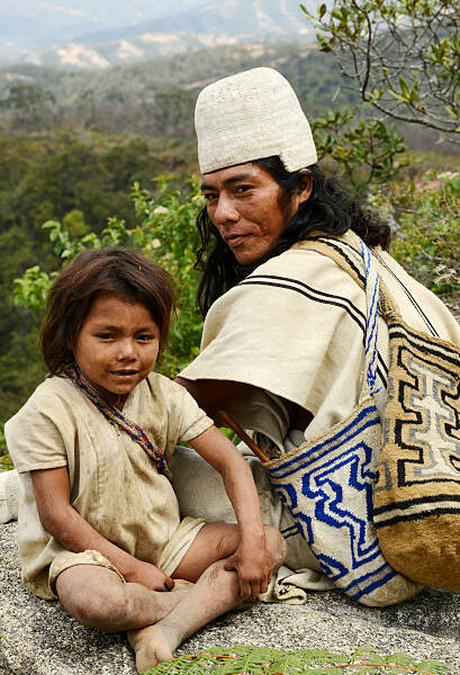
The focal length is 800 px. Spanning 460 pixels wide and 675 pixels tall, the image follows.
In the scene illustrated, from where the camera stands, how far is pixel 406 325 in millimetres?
2352

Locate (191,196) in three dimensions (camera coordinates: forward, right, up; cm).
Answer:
(582, -28, 103)

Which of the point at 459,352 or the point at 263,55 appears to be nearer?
the point at 459,352

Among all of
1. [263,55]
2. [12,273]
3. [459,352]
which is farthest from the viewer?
[263,55]

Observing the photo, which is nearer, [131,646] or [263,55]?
[131,646]

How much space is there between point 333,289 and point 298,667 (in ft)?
3.63

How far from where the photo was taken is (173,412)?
2.29m

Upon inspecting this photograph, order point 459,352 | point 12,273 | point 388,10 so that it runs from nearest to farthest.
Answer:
point 459,352 < point 388,10 < point 12,273

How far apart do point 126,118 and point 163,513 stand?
4819 cm

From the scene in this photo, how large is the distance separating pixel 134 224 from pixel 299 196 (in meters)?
23.2

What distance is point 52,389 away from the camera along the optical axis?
6.97 feet

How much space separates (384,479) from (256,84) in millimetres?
1324

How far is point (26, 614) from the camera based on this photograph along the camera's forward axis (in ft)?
7.07

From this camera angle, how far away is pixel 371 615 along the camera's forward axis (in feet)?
7.41

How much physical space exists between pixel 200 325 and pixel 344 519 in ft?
9.92

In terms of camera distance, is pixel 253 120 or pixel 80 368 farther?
pixel 253 120

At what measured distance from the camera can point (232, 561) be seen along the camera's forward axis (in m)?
2.13

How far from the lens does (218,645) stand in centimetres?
199

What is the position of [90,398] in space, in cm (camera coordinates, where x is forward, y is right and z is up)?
(216, -38, -17)

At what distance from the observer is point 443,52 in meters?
5.15

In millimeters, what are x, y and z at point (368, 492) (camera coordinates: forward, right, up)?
(2203, 383, -428)

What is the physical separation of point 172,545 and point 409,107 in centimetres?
418

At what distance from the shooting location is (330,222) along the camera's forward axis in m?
2.61
